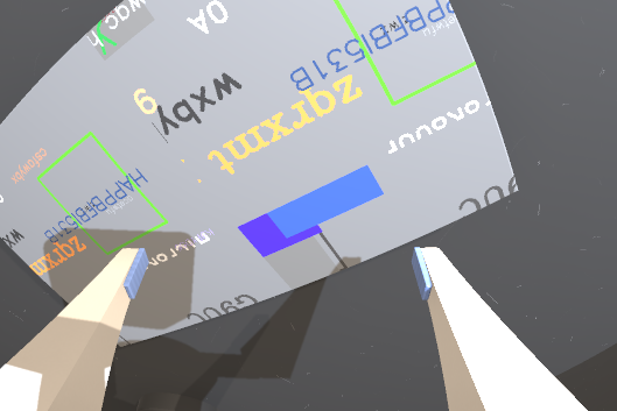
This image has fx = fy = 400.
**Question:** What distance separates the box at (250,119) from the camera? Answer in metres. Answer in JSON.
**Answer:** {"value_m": 0.145}

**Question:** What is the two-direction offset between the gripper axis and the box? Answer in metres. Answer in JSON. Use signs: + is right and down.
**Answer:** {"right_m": -0.011, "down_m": -0.033}

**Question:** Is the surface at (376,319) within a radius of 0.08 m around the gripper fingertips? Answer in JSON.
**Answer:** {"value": false}

